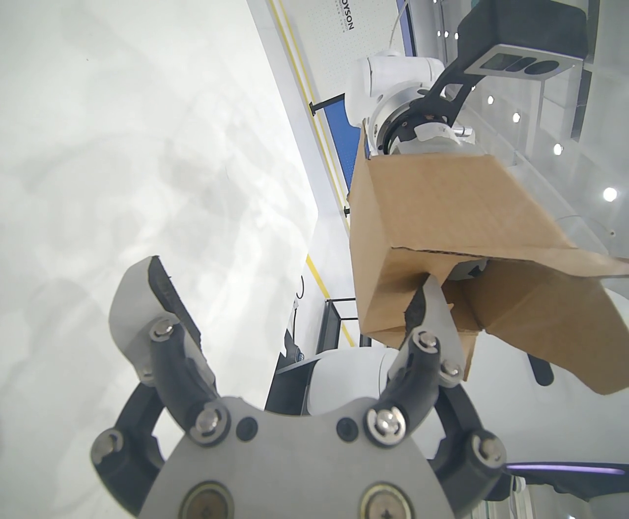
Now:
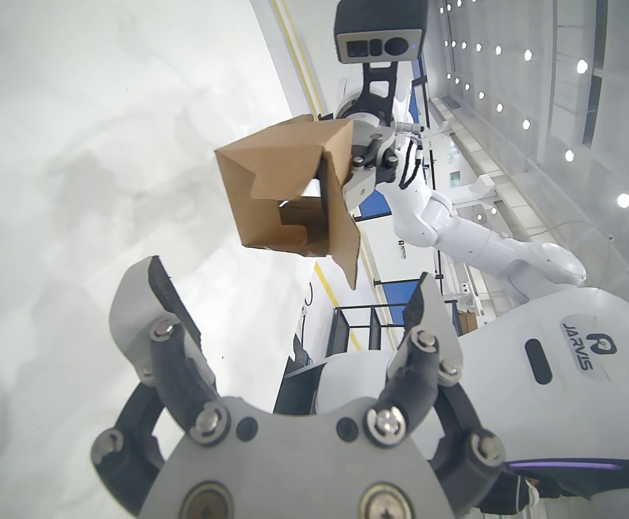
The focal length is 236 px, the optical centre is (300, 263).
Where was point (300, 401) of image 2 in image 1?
[291, 397]
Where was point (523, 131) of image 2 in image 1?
[512, 124]
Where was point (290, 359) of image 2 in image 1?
[281, 354]
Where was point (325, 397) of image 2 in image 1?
[318, 395]
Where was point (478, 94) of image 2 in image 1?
hidden
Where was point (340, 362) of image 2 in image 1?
[333, 359]
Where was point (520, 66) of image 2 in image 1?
hidden
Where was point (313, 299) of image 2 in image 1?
[304, 292]
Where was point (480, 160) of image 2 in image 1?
hidden
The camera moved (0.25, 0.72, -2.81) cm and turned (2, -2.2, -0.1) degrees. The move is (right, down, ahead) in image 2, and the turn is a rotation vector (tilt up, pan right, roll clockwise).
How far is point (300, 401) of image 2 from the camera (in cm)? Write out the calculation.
In image 1: (291, 397)
Lens distortion: small
Without the rotation = (291, 397) rotated by (-2, 2.2, 0.1) degrees = (300, 408)
Disparity in y = 408 - 401 = 7 px, too small to triangulate
Depth ≈ 70.5 cm
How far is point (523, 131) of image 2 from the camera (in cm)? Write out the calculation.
In image 1: (512, 124)
Lens distortion: too large to triangulate
Depth ≈ 420.0 cm
